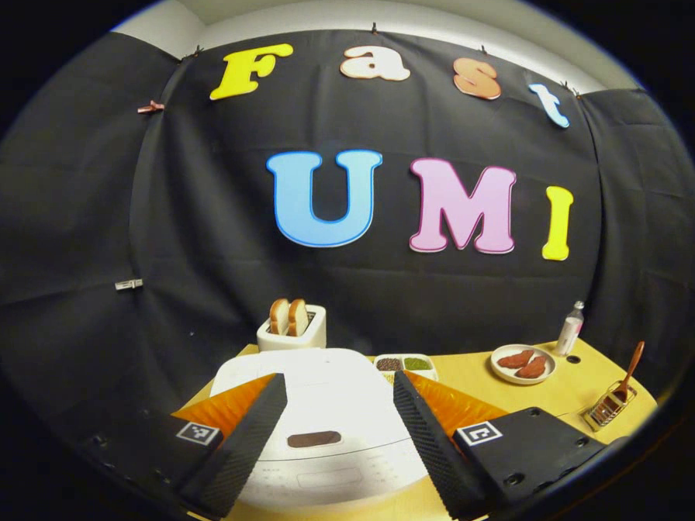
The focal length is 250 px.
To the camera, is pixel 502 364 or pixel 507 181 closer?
pixel 502 364

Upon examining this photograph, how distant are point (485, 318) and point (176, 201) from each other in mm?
1068

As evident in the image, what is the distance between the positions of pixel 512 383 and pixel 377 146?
0.804 m

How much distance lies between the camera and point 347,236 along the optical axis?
0.674 metres

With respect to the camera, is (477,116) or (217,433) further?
(477,116)

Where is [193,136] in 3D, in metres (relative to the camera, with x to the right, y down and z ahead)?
(-0.503, -0.470, 0.607)

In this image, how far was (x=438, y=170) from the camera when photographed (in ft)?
2.064

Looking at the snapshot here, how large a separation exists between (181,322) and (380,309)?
682mm

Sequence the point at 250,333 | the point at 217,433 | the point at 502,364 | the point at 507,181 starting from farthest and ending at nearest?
the point at 250,333 > the point at 507,181 > the point at 502,364 > the point at 217,433

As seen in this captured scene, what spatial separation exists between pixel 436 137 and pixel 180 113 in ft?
2.868

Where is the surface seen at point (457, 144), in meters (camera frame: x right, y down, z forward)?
(0.329, -0.389, 0.609)

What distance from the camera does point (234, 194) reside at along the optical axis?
652 mm

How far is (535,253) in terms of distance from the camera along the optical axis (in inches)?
24.57

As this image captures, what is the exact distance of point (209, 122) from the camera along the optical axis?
0.598 metres

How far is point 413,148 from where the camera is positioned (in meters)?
0.628

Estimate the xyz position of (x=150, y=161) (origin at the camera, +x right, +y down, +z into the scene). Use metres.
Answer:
(-0.682, -0.399, 0.596)

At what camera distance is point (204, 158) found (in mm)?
623

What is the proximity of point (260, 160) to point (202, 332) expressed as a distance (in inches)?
26.44

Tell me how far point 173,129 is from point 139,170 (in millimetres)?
202

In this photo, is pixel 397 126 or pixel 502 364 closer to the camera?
pixel 502 364

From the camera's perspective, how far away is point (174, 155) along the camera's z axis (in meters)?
0.611

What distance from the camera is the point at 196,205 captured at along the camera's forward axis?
25.47 inches

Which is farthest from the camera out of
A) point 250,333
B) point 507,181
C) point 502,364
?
point 250,333
